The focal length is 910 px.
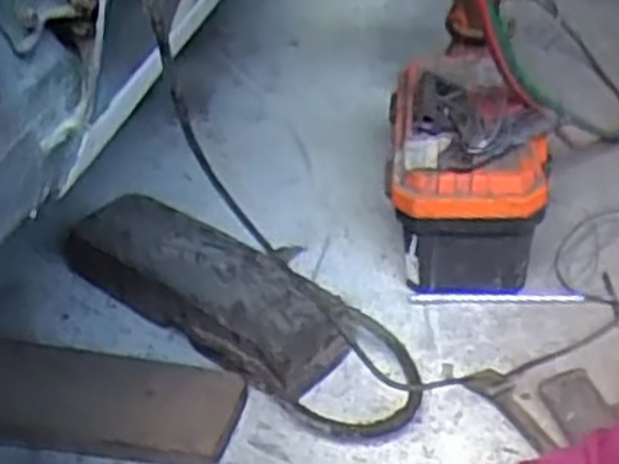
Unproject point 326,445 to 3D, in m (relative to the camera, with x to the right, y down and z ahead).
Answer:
(0.021, 0.255, 1.084)

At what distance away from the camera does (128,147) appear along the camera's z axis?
4.862 ft

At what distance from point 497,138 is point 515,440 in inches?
15.67

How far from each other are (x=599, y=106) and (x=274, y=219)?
75.6 cm

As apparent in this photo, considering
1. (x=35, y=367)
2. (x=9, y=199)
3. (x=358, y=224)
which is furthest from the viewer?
(x=358, y=224)

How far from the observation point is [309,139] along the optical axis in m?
1.657

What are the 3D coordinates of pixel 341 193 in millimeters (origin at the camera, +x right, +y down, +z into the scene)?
(51, -61, 1469)

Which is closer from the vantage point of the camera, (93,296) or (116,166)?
(93,296)

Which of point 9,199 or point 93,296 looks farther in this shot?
point 93,296

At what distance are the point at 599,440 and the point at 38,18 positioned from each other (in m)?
0.480

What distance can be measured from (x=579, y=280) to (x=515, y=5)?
926 mm

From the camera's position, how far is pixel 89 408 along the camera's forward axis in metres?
1.084

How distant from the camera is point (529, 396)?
1.134m

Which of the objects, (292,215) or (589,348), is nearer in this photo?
(589,348)

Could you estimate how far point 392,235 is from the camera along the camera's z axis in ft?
4.602

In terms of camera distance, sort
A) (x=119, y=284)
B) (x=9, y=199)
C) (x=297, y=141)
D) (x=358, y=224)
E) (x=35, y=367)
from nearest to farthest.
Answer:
(x=9, y=199) → (x=35, y=367) → (x=119, y=284) → (x=358, y=224) → (x=297, y=141)

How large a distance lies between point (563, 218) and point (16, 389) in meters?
0.889

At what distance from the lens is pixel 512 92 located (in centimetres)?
132.7

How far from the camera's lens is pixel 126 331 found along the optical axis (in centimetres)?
127.0

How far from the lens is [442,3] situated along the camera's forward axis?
6.647 feet

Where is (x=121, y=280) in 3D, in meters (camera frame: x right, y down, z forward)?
(-0.262, 0.068, 1.274)

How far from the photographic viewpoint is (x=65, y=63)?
0.715 metres

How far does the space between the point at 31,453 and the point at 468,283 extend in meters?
0.627
